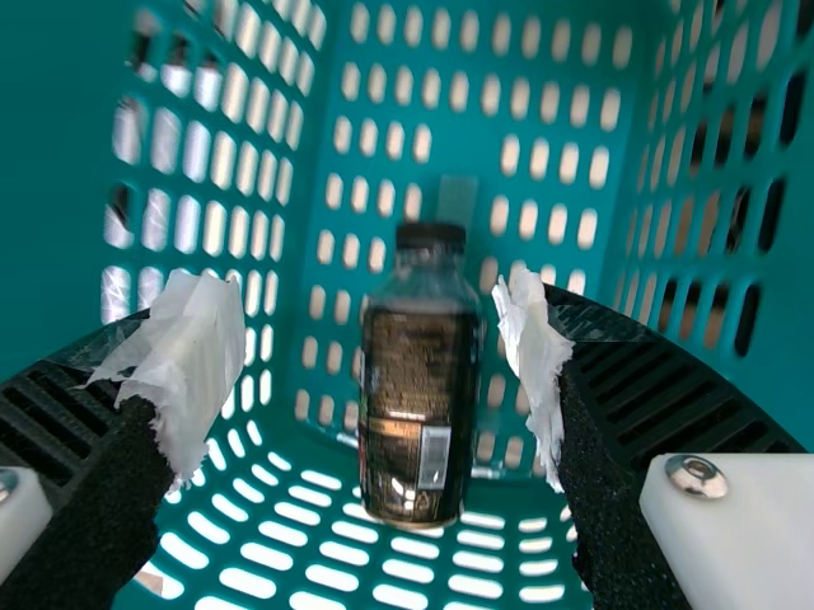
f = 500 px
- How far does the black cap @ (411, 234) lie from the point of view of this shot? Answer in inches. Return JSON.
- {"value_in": 10.5}
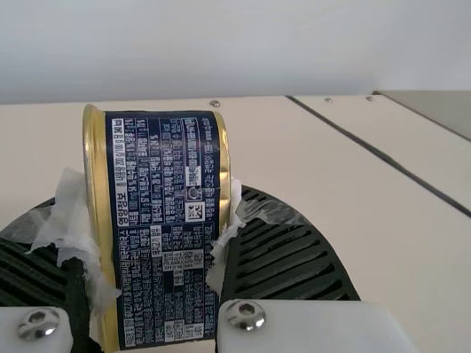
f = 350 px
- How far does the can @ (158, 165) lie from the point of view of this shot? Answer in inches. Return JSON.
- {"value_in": 4.1}
